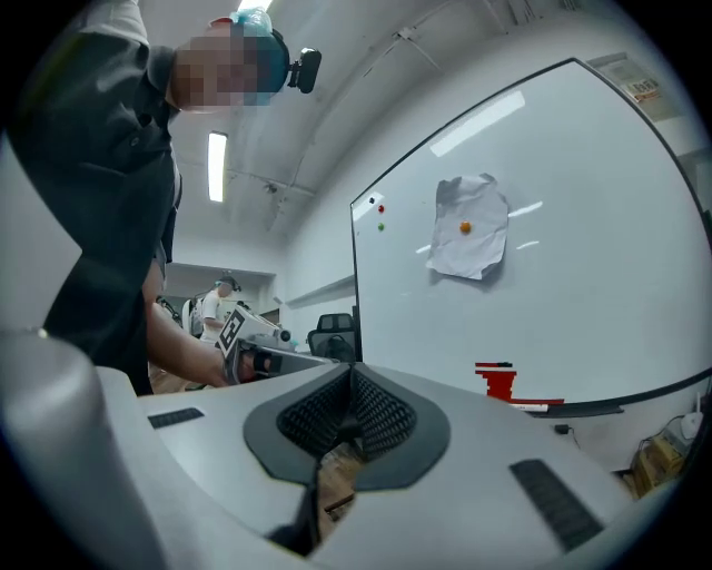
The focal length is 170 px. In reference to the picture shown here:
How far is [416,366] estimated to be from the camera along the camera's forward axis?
0.512 meters

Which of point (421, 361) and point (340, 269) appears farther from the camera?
point (340, 269)

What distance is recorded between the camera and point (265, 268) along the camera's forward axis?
334.1 cm

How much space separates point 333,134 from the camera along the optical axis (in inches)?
61.74

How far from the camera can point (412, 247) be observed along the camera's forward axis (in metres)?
0.570

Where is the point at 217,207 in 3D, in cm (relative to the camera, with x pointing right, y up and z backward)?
(-274.7, 149.0, -260.8)

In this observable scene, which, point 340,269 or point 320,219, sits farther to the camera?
point 320,219

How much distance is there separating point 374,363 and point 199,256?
381.1 centimetres

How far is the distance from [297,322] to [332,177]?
251.8cm

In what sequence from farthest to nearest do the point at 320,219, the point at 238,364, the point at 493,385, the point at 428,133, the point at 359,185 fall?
the point at 320,219
the point at 359,185
the point at 428,133
the point at 493,385
the point at 238,364

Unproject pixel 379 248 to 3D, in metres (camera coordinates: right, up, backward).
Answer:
(0.099, 0.146, -0.705)

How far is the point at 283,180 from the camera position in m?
2.277

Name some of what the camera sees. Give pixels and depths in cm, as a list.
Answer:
- holder (496, 380): 31.2 cm

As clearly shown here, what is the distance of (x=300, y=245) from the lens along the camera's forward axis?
2820 millimetres

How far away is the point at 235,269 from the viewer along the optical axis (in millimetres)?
3011

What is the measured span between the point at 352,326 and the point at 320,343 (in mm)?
376

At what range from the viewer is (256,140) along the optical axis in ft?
5.052

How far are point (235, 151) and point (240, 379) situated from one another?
2734 mm
